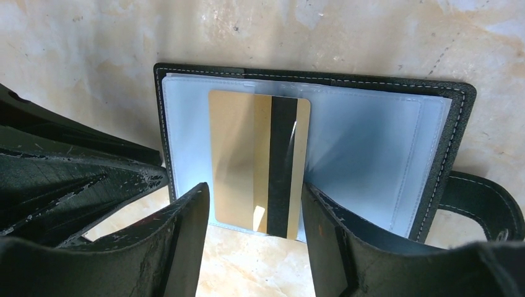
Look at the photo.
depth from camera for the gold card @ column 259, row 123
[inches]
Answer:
Approximately 5.6 inches
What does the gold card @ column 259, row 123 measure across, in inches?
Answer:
Approximately 2.2 inches
